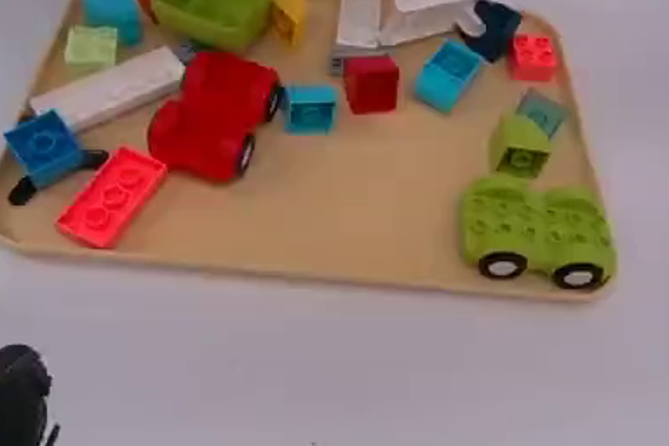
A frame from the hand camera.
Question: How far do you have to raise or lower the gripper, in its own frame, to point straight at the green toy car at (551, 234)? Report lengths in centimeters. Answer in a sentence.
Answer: In the gripper's own frame, the vertical correction needed to align with the green toy car at (551, 234) is 16.6 cm down.

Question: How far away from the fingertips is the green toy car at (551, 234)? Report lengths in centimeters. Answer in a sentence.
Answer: The Euclidean distance from the gripper fingertips to the green toy car at (551, 234) is 34.1 cm.

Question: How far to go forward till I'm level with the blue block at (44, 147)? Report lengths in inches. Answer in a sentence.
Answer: Along the gripper's pointing direction, the blue block at (44, 147) lies ahead of the fingertips by 10.9 in.

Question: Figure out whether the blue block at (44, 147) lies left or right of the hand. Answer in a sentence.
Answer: Measured against the claw, the blue block at (44, 147) lies left.

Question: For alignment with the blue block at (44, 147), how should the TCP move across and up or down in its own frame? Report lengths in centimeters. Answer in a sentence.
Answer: To center the blue block at (44, 147) on the tool axis, the gripper moves 18.9 cm left and 10.7 cm down.

